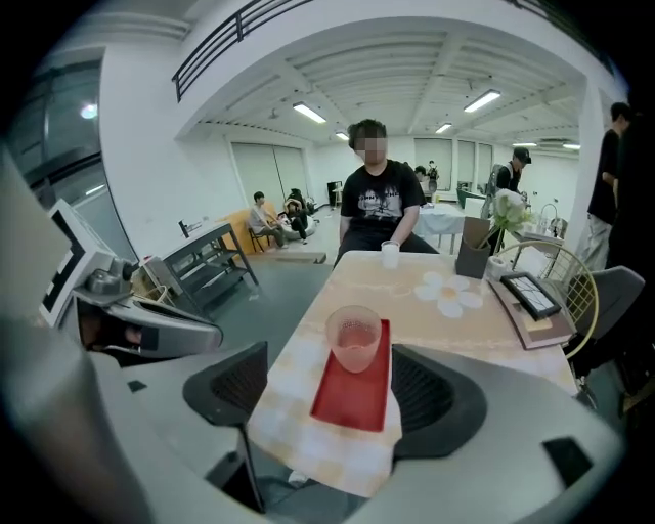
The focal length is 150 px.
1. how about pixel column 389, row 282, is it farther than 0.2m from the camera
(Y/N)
Y
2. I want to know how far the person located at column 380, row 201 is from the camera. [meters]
about 0.85m
